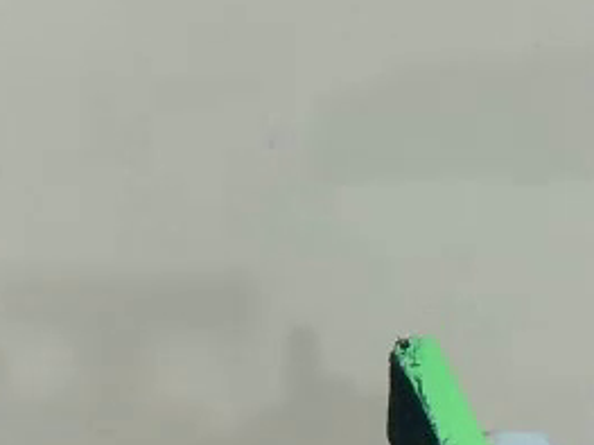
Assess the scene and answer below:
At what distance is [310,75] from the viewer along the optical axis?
25.3cm

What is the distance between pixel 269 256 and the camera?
0.25 meters

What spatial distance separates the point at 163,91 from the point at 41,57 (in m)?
0.04

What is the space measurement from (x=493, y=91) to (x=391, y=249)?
0.06 metres

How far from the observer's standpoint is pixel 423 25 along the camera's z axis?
0.25m

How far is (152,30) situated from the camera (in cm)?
25.2

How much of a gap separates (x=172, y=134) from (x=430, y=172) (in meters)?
0.08

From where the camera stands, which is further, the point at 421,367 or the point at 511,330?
the point at 511,330

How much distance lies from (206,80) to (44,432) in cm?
12.4

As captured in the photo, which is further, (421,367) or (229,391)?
(229,391)

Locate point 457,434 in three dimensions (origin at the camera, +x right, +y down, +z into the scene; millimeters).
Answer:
(24, 31, 116)

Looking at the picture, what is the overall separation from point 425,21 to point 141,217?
11.0 centimetres

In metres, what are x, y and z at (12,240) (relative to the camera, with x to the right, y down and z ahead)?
(-0.090, 0.007, 0.249)

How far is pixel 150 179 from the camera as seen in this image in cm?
25.1

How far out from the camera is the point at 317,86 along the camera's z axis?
0.830 feet

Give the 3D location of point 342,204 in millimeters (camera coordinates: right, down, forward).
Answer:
(14, -5, 253)

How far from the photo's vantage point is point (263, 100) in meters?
0.25

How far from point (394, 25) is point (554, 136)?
63mm

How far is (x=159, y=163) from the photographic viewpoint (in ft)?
0.82

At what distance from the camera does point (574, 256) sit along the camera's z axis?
0.837ft
